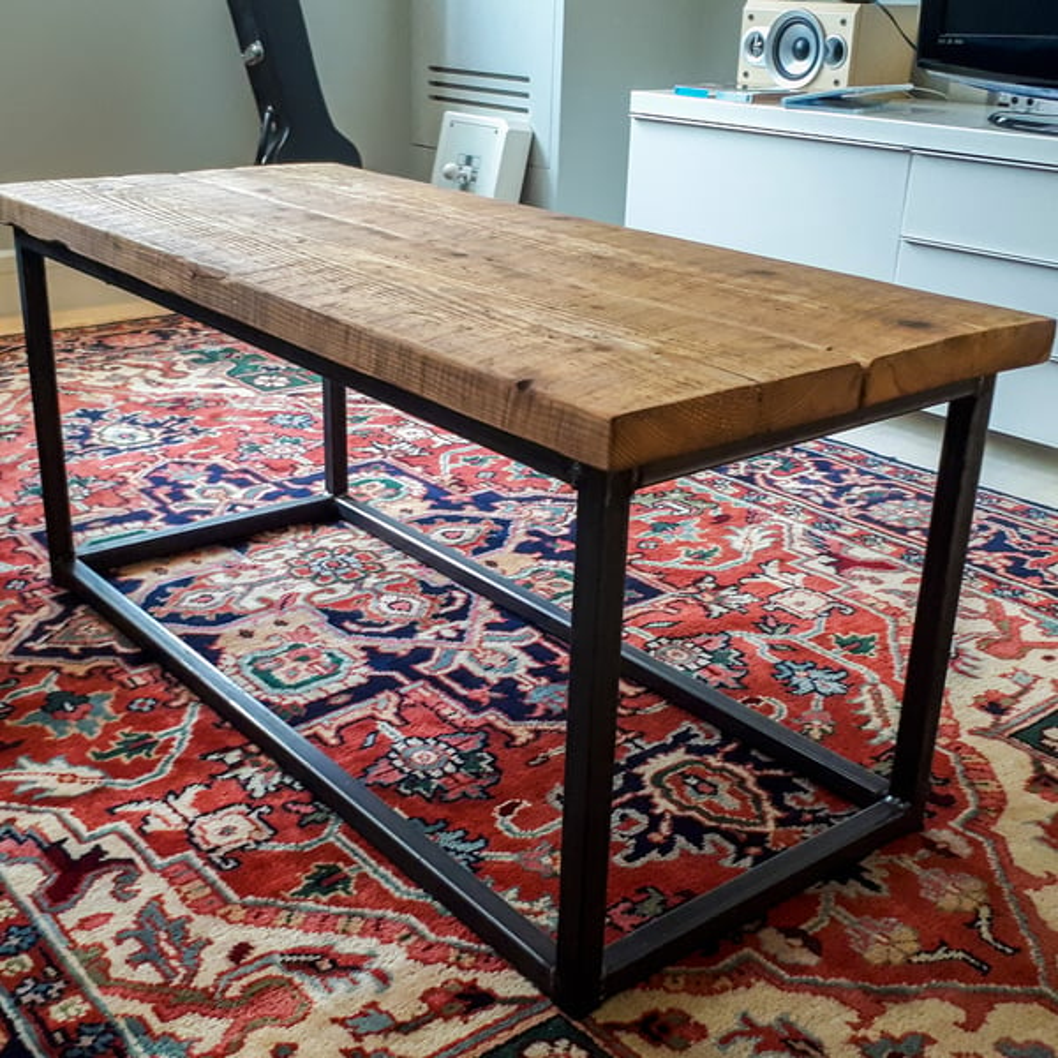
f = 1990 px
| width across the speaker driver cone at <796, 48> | 3.6 in |
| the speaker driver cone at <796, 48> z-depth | 124.5 in |
